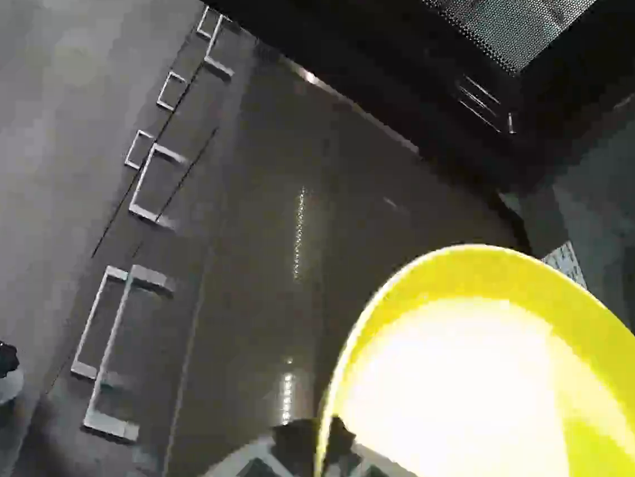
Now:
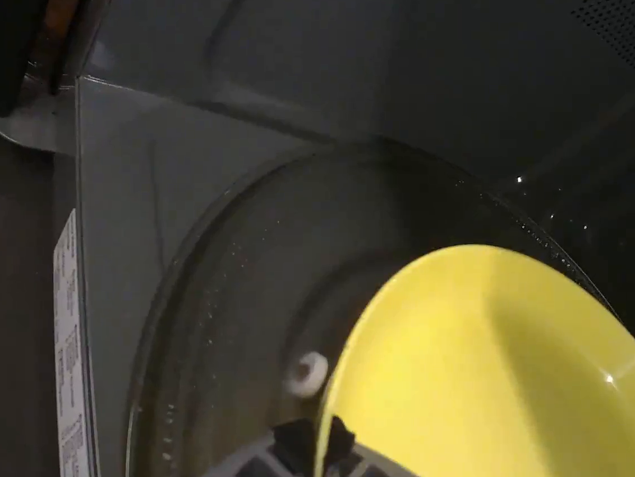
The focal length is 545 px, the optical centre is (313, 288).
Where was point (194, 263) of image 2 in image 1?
[625, 275]
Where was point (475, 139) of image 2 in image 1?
out of view
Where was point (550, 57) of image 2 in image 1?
out of view
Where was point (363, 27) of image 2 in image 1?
out of view
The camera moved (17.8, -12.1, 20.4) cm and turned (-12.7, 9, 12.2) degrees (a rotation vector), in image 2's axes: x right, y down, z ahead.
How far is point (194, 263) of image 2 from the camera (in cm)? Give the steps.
Same point in image 1: (625, 275)
Lens distortion: too large to triangulate
Depth: about 16.9 cm
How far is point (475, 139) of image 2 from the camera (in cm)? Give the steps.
Same point in image 1: out of view, so can't triangulate
Depth: about 29.7 cm
